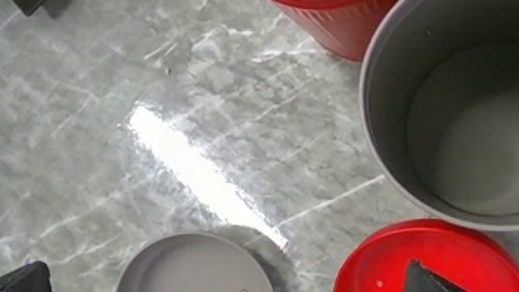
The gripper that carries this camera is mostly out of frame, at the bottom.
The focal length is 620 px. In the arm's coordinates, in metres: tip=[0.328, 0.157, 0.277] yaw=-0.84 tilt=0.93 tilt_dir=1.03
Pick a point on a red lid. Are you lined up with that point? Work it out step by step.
Red lid: at (460, 253)
Where the gripper would land if it went straight down: (379, 233)
Error right in the image ≈ 0.042 m
Error up in the image ≈ -0.013 m
Image right, in the arm's axes = (cos(yaw), sin(yaw)) = (cos(-0.84), sin(-0.84)) = (0.667, -0.745)
Image up, in the arm's axes = (-sin(yaw), cos(yaw)) = (0.745, 0.667)
Move = error right × image right + error up × image up = 0.042 × (0.667, -0.745) + (-0.013) × (0.745, 0.667) = (0.018, -0.040) m
Goal = tip + move = (0.328, 0.157) + (0.018, -0.040) = (0.346, 0.117) m
Length of the move = √(0.018² + (-0.040)²) = 0.044 m
Lined up (within 0.02 m)? 0.044 ≥ 0.02, so no
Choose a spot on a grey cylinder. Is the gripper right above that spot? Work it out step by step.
Grey cylinder: at (511, 89)
Where the gripper would land if it went straight down: (379, 233)
Error right in the image ≈ 0.071 m
Error up in the image ≈ 0.083 m
Image right, in the arm's axes = (cos(yaw), sin(yaw)) = (cos(-0.84), sin(-0.84)) = (0.667, -0.745)
Image up, in the arm's axes = (-sin(yaw), cos(yaw)) = (0.745, 0.667)
Move = error right × image right + error up × image up = 0.071 × (0.667, -0.745) + 0.083 × (0.745, 0.667) = (0.109, 0.002) m
Goal = tip + move = (0.328, 0.157) + (0.109, 0.002) = (0.437, 0.159) m
Length of the move = √(0.109² + 0.002²) = 0.109 m
Lined up (within 0.02 m)? 0.109 ≥ 0.02, so no
